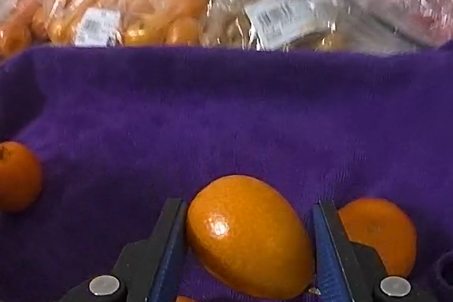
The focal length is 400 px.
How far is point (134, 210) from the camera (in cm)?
20.1
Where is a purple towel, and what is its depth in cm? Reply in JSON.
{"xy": [125, 129], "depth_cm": 25.1}
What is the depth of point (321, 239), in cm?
10.8
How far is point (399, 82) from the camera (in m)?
0.211
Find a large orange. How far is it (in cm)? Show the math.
Pixel: (247, 234)
Edges: (216, 276), (288, 204)
Size in pixels = √((288 − 216)² + (276 − 204)²) = 102 px
Actual size ≈ 3.0 cm
Depth = focal length × actual size ÷ size in pixels = 400 × 3.0 ÷ 102 = 11.8 cm
